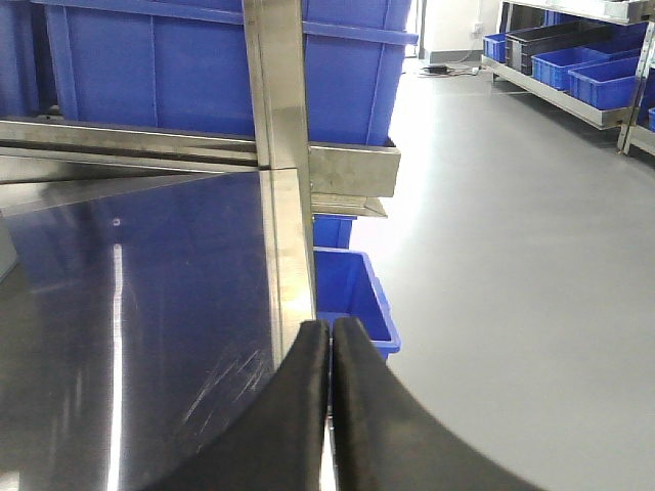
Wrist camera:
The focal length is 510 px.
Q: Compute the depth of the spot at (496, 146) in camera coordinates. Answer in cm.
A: 297.1 cm
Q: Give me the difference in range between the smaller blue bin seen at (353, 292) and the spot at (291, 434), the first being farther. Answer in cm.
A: 118.2 cm
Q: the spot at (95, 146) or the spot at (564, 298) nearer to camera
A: the spot at (95, 146)
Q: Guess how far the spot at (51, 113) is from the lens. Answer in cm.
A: 71.1 cm
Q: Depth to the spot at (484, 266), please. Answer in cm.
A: 185.9 cm
